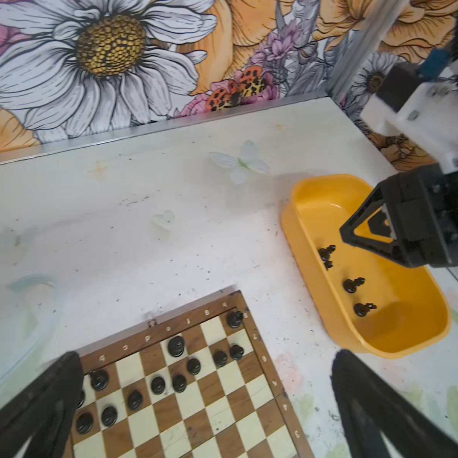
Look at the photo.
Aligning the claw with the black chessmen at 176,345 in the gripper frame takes 0.036 m left and 0.167 m down.
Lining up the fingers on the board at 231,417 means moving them 0.027 m right and 0.216 m down.
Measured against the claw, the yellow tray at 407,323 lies right.
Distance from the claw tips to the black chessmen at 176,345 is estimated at 0.224 m.
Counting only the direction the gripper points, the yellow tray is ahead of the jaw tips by 0.208 m.
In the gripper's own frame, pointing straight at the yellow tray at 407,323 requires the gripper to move down.
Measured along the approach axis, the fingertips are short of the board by 0.099 m.
